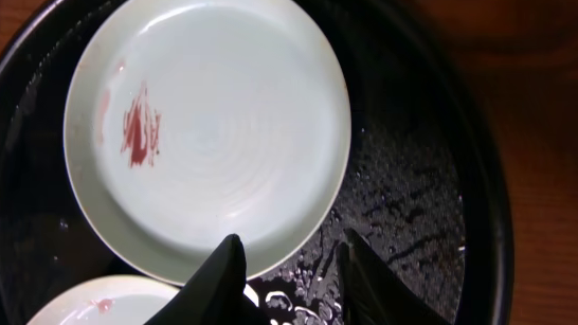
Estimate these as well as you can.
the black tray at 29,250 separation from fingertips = 24.3 centimeters
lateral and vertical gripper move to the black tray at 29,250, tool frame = left: 18.4 centimeters / down: 10.9 centimeters
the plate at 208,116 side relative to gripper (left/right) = left
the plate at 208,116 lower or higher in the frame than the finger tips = higher
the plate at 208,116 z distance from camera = 21.8 centimeters
